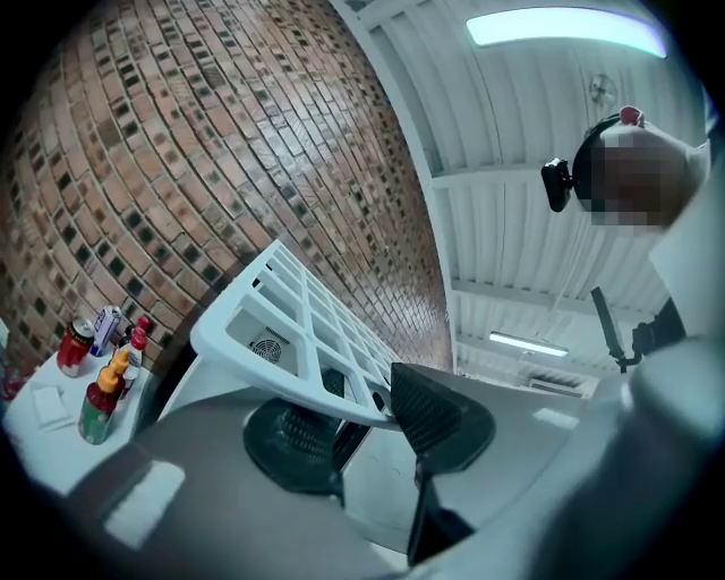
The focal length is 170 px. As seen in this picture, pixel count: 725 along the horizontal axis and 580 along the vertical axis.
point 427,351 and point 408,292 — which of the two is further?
point 427,351

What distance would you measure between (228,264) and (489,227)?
2090 millimetres

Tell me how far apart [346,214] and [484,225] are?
5.228 feet

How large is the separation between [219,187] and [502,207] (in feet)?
6.57

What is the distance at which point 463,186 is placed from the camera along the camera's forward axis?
1361mm

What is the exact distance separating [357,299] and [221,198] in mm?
694

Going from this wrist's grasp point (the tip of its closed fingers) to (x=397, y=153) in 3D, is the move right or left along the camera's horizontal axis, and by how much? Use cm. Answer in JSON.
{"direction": "right", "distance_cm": 19.3}

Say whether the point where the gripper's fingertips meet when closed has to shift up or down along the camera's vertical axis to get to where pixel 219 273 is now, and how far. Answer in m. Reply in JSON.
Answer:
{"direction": "up", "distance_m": 0.087}

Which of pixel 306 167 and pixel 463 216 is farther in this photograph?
pixel 463 216

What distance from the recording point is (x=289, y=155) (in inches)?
19.31

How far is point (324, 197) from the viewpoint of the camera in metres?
0.63

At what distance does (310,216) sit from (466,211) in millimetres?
1632

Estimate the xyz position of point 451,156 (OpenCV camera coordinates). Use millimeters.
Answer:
(769, -1142, 1220)

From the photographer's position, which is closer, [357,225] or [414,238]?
[357,225]

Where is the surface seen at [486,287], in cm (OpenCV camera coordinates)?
(166.8, 2.9, 206.8)

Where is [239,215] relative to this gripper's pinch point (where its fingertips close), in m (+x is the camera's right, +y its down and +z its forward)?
(-0.382, -0.261, 0.316)

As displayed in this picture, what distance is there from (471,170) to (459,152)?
0.21m

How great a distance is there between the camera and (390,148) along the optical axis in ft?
2.82

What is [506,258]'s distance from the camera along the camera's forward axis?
1.64 meters

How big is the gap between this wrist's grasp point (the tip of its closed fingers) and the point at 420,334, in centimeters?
166.2

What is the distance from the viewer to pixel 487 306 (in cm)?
237.6

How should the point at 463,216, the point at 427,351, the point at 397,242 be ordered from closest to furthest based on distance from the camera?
1. the point at 397,242
2. the point at 463,216
3. the point at 427,351

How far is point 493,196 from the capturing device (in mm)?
1263

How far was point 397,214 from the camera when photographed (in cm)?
100.4

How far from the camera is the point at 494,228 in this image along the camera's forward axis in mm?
1484

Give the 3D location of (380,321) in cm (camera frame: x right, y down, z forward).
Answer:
(9.5, 22.5, 104.9)

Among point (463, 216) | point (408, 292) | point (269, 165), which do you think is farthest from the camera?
point (463, 216)
